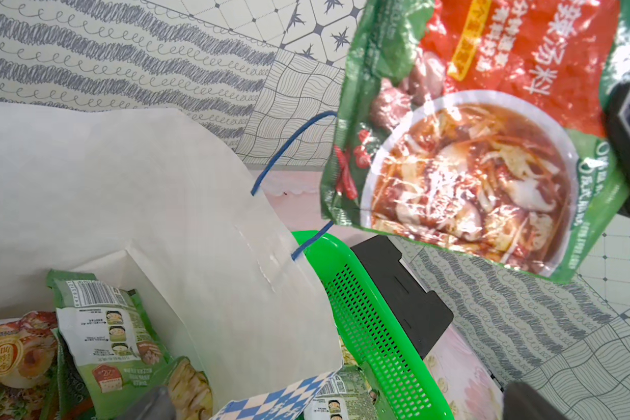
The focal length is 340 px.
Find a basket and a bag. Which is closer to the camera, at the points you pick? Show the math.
Basket: at (370, 330), depth ≈ 57.8 cm
Bag: at (496, 44), depth ≈ 13.8 cm
Compare the depths: 13.8 < 57.8
Closer to the camera: bag
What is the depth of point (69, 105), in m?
0.529
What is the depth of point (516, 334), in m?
0.784
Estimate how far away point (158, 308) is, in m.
0.418
